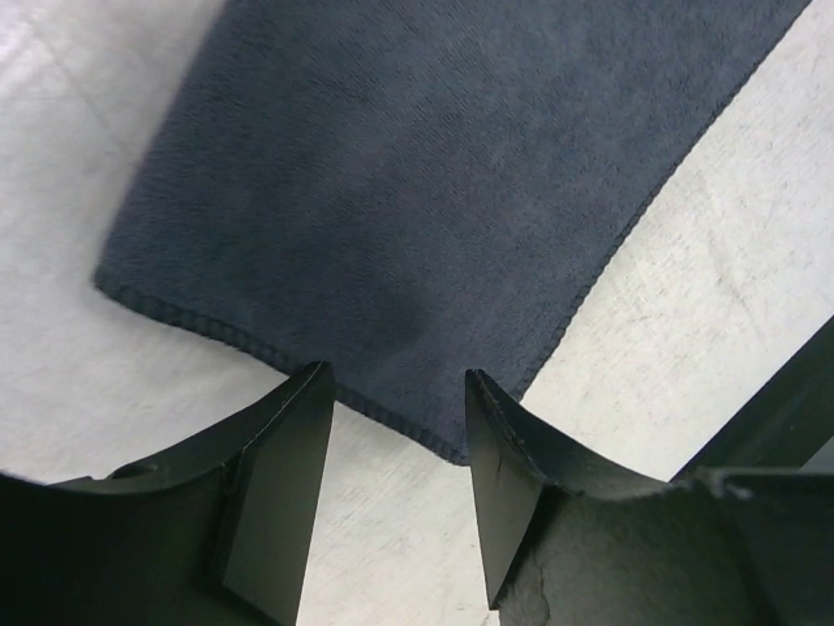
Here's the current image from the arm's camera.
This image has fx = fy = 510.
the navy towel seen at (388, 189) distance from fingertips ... 54 millimetres.
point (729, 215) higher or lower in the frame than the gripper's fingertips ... Higher.
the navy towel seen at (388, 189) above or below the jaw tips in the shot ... Above.
